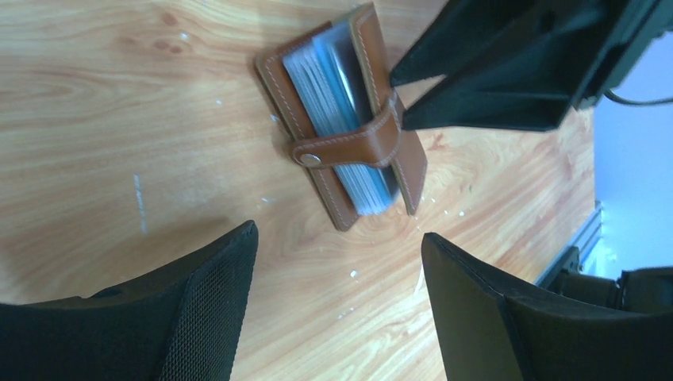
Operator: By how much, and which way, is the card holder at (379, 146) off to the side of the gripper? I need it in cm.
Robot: Right: 1.6 centimeters.
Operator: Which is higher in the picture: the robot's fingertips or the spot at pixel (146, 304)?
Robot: The robot's fingertips.
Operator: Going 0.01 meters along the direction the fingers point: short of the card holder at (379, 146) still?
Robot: Yep.
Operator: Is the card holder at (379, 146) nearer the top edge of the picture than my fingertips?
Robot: Yep.
